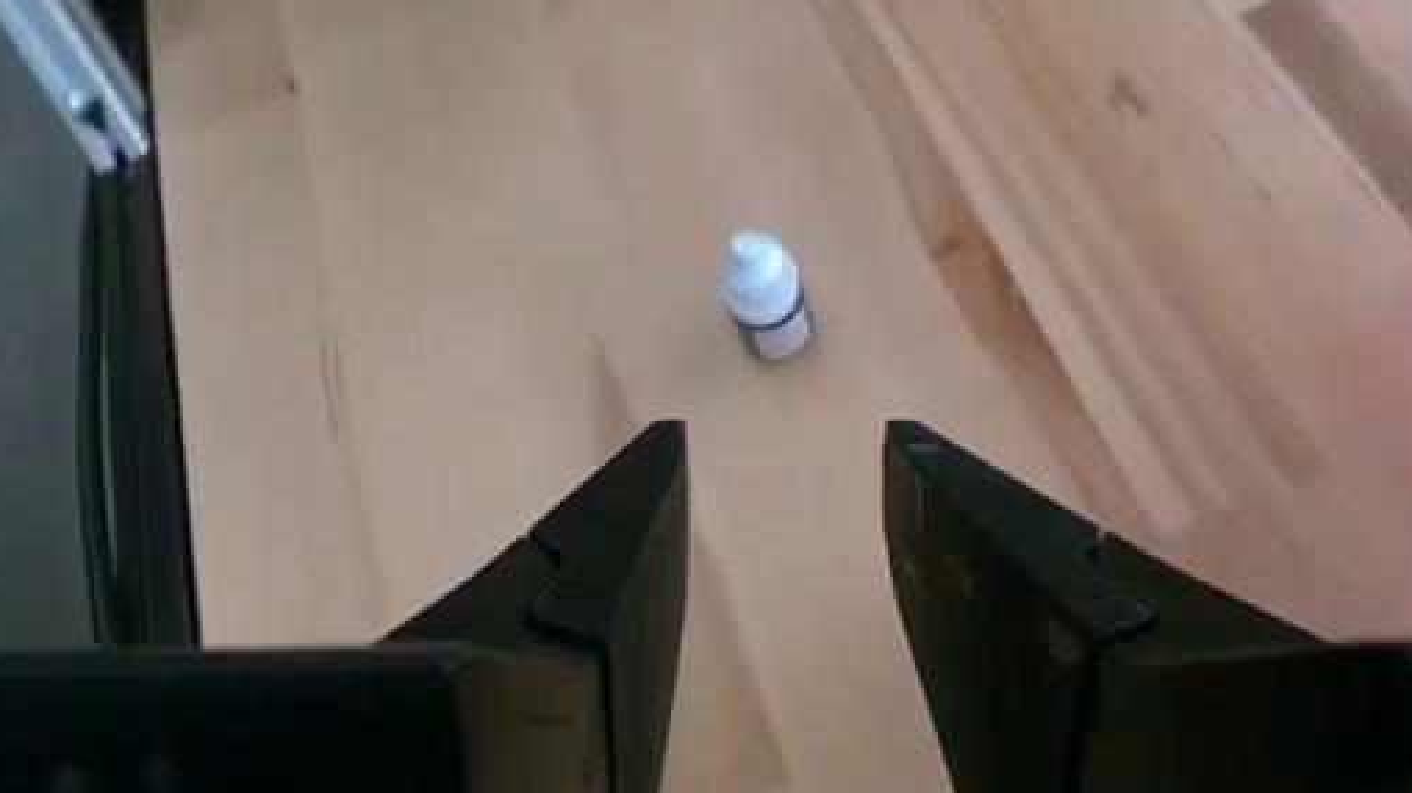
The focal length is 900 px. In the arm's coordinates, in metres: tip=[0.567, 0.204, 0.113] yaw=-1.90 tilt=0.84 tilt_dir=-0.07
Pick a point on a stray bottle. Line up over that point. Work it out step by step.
Stray bottle: pixel (764, 289)
Going straight down, the gripper lands at: (889, 583)
Offset right in the picture ~ -0.018 m
Offset up in the picture ~ 0.056 m
Picture right, in the arm's axes = (cos(yaw), sin(yaw)) = (cos(-1.90), sin(-1.90)) = (-0.323, -0.946)
Picture up, in the arm's axes = (-sin(yaw), cos(yaw)) = (0.946, -0.323)
Move = offset right * picture right + offset up * picture up = -0.018 * (-0.323, -0.946) + 0.056 * (0.946, -0.323) = (0.059, -0.001) m
Target = tip + move = (0.567, 0.204) + (0.059, -0.001) = (0.626, 0.203) m
Length of the move = sqrt(0.059**2 + (-0.001)**2) = 0.059 m
Lined up already (within 0.02 m)? 0.059 >= 0.02, so no
